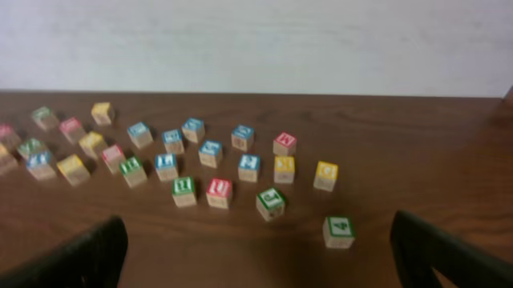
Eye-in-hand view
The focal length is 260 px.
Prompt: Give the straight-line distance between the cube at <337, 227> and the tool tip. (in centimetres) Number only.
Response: 27.4

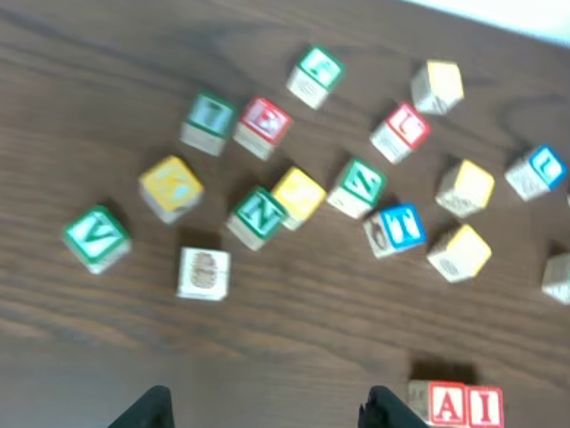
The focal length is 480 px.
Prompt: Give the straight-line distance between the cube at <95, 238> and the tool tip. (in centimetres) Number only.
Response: 23.8

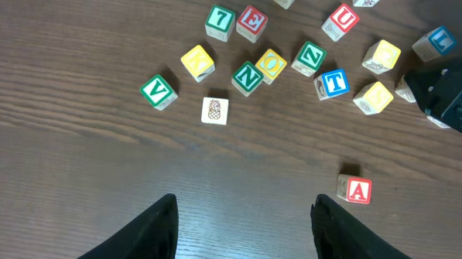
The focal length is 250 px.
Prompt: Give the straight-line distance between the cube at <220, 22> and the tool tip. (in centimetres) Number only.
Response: 26.7

